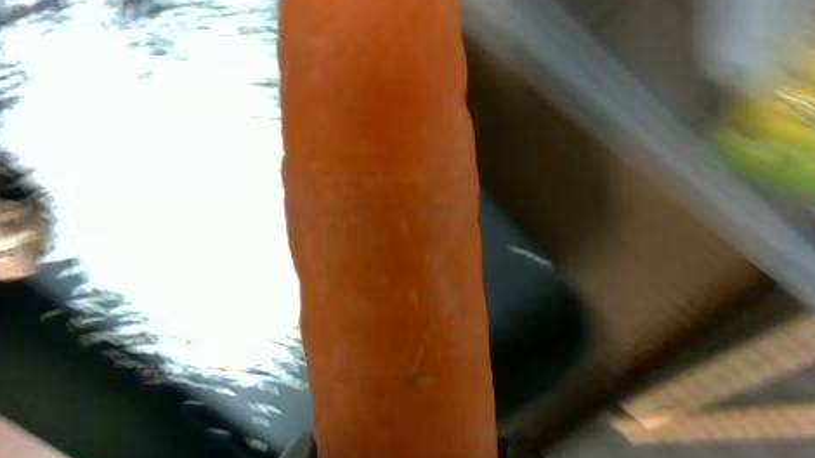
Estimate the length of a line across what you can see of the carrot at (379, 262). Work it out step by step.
Physical size ≈ 2.6 cm
Edges: (296, 268), (481, 255)
Apparent size = √((481 - 296)² + (268 - 255)²) = 185 px
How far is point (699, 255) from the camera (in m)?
0.214
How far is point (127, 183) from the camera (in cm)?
20.2
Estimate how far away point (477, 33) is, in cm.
17.9
